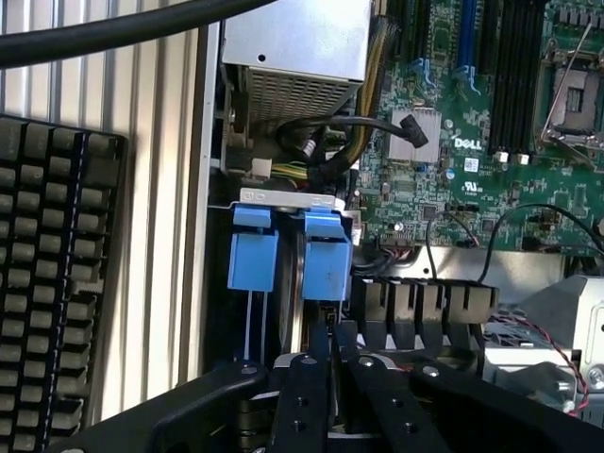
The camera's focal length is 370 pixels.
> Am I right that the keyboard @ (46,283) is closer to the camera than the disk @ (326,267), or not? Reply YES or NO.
NO
